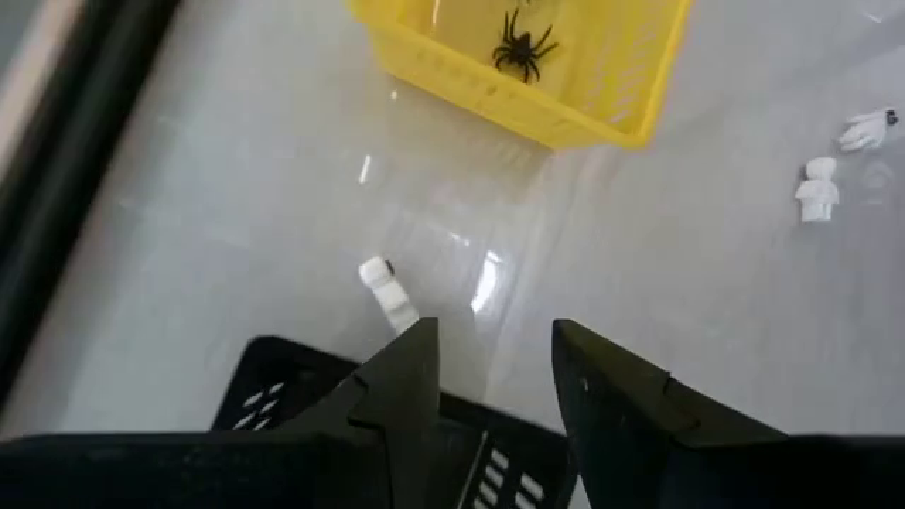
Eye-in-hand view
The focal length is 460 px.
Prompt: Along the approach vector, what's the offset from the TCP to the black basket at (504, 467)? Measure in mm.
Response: Approximately 43 mm

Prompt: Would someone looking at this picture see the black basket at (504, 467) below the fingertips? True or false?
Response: True

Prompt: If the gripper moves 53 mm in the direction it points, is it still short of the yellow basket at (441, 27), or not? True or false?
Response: True

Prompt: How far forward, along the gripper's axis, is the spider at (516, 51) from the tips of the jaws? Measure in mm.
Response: Approximately 131 mm

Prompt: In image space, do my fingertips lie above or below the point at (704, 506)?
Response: Above

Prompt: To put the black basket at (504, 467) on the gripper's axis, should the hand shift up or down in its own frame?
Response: Down

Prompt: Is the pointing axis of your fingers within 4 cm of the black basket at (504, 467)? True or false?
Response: False

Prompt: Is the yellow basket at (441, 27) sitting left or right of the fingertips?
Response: Left

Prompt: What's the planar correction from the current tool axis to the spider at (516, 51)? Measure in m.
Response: 0.017 m to the right, 0.073 m up

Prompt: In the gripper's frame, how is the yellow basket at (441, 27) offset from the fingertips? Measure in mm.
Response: 17 mm to the left, 83 mm up, 127 mm forward

